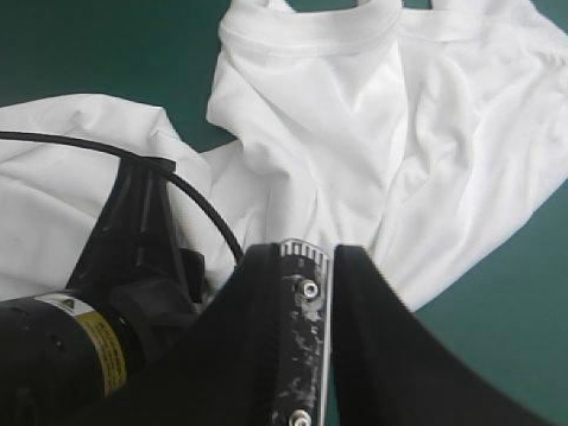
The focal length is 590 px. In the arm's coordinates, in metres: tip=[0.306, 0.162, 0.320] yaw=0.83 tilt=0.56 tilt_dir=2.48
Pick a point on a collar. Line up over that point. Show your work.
Collar: pixel (367, 23)
Going straight down, the gripper lands at: (317, 260)
Error right in the picture ~ 0.029 m
Error up in the picture ~ 0.149 m
Picture right, in the arm's axes = (cos(yaw), sin(yaw)) = (cos(0.83), sin(0.83)) = (0.675, 0.738)
Picture up, in the arm's axes = (-sin(yaw), cos(yaw)) = (-0.738, 0.675)
Move = error right * picture right + error up * picture up = 0.029 * (0.675, 0.738) + 0.149 * (-0.738, 0.675) = (-0.090, 0.122) m
Goal = tip + move = (0.306, 0.162) + (-0.090, 0.122) = (0.216, 0.284) m
Length of the move = sqrt((-0.090)**2 + 0.122**2) = 0.152 m
Lined up already (within 0.02 m)? 0.152 >= 0.02, so no
